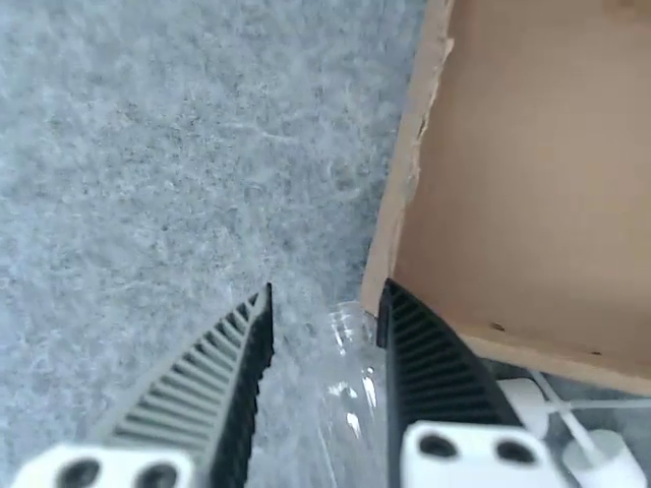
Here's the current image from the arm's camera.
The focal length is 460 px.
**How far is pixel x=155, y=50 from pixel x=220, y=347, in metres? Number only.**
0.118

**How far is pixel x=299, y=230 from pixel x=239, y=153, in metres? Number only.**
0.036

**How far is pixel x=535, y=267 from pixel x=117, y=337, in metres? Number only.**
0.158

